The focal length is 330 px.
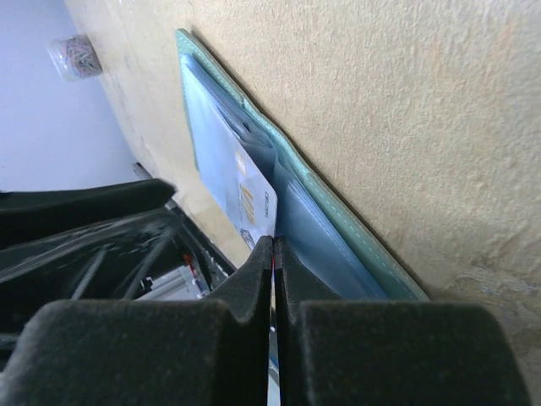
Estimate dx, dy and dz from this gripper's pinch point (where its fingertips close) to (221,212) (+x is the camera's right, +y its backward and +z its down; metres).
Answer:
(-0.042, -0.114, -0.012)

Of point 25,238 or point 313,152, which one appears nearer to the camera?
point 313,152

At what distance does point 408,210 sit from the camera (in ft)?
0.29

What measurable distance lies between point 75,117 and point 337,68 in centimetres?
67.3

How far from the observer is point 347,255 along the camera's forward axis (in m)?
0.12

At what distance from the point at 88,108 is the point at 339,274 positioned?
662 mm

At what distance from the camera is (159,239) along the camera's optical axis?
6.34 inches

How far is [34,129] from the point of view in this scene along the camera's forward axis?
0.59 m

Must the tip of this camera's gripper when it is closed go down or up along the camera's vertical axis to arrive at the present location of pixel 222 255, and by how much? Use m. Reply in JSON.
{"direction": "down", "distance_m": 0.036}

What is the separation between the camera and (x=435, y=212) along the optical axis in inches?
3.21

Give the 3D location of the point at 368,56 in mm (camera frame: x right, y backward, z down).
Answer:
(22, -78, -36)

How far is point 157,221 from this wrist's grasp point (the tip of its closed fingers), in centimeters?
5.5

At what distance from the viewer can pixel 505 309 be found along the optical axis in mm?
76

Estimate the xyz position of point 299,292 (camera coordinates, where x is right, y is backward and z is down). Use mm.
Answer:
(6, -84, 21)

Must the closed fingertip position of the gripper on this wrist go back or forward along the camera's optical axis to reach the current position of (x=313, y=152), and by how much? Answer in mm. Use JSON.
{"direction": "back", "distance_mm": 34}

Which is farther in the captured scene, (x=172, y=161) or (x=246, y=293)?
(x=172, y=161)

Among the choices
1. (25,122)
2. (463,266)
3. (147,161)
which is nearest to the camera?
(463,266)

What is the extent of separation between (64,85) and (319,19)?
664 millimetres

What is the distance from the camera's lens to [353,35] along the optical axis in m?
0.08

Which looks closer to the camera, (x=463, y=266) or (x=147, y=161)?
(x=463, y=266)

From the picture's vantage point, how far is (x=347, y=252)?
114mm

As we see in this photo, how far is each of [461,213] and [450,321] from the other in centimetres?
5.0

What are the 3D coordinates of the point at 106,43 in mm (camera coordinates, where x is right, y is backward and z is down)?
(-193, -372, -186)

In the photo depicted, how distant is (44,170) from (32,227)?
1.863 feet

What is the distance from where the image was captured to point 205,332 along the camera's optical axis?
3.3 centimetres

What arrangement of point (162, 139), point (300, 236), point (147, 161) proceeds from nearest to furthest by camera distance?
point (300, 236)
point (162, 139)
point (147, 161)

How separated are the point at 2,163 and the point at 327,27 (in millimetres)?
707
